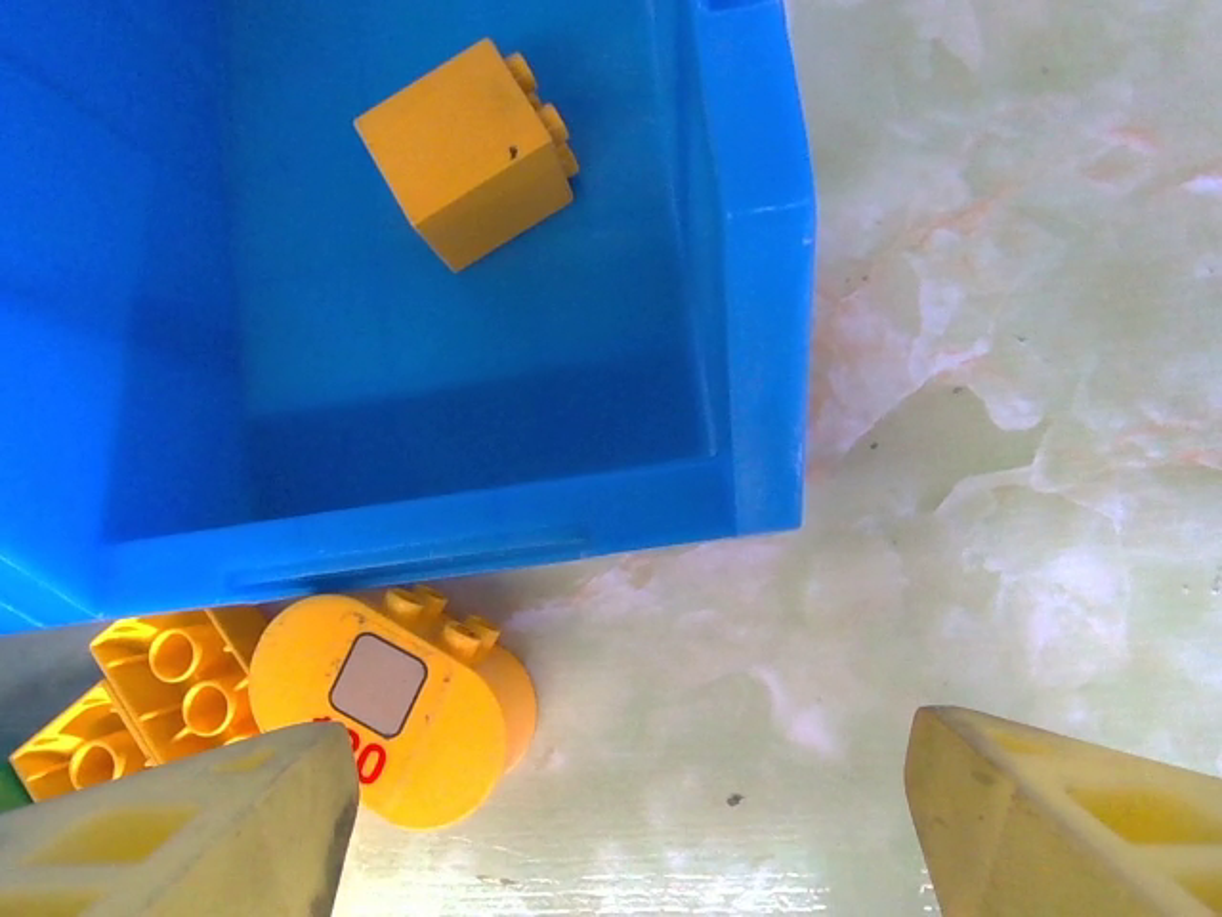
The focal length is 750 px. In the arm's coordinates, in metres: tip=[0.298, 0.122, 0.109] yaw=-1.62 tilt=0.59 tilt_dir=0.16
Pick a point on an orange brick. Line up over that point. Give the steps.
Orange brick: pixel (163, 688)
Going straight down, the gripper lands at: (682, 656)
Gap right in the image ≈ -0.131 m
Gap up in the image ≈ -0.005 m
Image right, in the arm's axes = (cos(yaw), sin(yaw)) = (cos(-1.62), sin(-1.62)) = (-0.049, -0.999)
Image up, in the arm's axes = (-sin(yaw), cos(yaw)) = (0.999, -0.049)
Move = gap right × image right + gap up × image up = -0.131 × (-0.049, -0.999) + (-0.005) × (0.999, -0.049) = (0.001, 0.131) m
New position = tip + move = (0.298, 0.122) + (0.001, 0.131) = (0.299, 0.253) m
Distance to move = √(0.001² + 0.131²) = 0.131 m
Lined up before moving (within 0.02 m)? 0.131 ≥ 0.02, so no
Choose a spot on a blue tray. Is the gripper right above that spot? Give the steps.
Blue tray: pixel (764, 287)
Going straight down, the gripper lands at: (682, 656)
Gap right in the image ≈ 0.019 m
Gap up in the image ≈ 0.056 m
Image right, in the arm's axes = (cos(yaw), sin(yaw)) = (cos(-1.62), sin(-1.62)) = (-0.049, -0.999)
Image up, in the arm's axes = (-sin(yaw), cos(yaw)) = (0.999, -0.049)
Move = gap right × image right + gap up × image up = 0.019 × (-0.049, -0.999) + 0.056 × (0.999, -0.049) = (0.055, -0.022) m
New position = tip + move = (0.298, 0.122) + (0.055, -0.022) = (0.353, 0.100) m
Distance to move = √(0.055² + (-0.022)²) = 0.059 m
Lined up (within 0.02 m)? 0.059 ≥ 0.02, so no
